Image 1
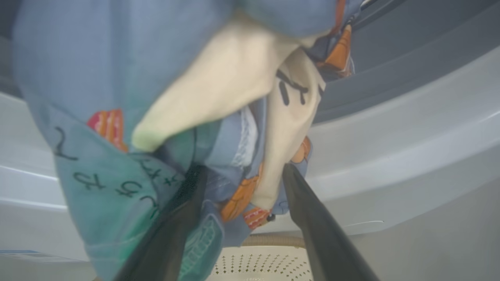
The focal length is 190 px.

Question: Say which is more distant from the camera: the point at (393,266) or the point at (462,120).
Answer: The point at (393,266).

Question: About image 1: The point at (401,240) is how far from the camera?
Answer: 0.343 m.

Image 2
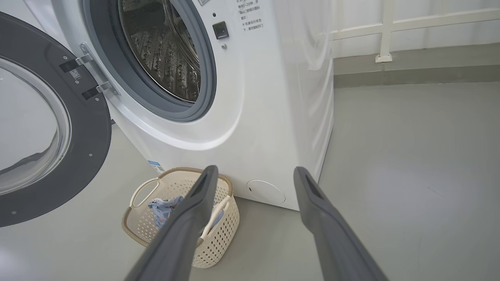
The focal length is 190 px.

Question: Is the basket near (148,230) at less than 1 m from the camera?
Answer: Yes.

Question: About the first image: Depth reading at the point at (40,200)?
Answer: 0.115 m.

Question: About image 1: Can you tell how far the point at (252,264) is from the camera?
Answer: 0.257 m.

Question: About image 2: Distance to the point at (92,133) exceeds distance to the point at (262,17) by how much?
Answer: 0.252 m.

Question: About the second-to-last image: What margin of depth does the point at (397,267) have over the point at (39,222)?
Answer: 0.182 m.

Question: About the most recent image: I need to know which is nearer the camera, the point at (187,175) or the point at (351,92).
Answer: The point at (187,175).

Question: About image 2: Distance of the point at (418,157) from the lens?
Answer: 0.520 m.

